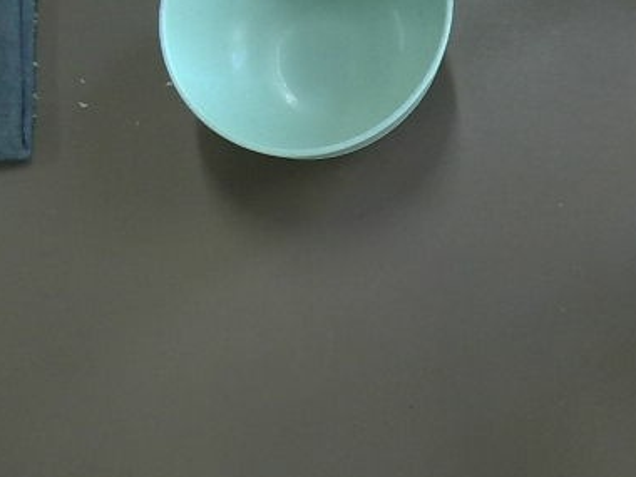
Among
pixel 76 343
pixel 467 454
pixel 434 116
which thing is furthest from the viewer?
pixel 76 343

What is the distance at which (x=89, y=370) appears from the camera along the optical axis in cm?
41.5

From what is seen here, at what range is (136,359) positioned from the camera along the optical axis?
0.410 m

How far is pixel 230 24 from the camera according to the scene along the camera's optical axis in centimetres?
39.1

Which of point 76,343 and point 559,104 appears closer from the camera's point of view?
point 559,104

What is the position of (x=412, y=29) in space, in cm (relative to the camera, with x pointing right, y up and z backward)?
(4.6, 10.1, -37.7)

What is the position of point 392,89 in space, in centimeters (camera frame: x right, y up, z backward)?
(3.6, 7.2, -37.9)

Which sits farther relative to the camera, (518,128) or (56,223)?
(56,223)

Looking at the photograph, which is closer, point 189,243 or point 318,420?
point 318,420

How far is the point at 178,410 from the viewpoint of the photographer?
40.0cm

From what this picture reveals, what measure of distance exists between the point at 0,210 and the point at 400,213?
0.219 metres

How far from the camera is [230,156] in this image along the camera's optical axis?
41.3cm

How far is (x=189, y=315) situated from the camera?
0.406 meters

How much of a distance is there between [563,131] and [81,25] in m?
0.266

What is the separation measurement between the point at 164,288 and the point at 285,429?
9.7 cm

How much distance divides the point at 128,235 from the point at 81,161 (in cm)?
4.9

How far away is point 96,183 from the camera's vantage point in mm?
430

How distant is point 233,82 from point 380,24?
7.8 cm

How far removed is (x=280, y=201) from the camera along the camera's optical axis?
403 mm

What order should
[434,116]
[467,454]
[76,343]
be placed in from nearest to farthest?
1. [467,454]
2. [434,116]
3. [76,343]

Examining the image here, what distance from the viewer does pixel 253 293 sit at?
39.9cm

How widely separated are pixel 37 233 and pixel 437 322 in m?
0.221

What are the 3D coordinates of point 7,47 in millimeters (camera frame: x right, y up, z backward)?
(-166, 102, -442)
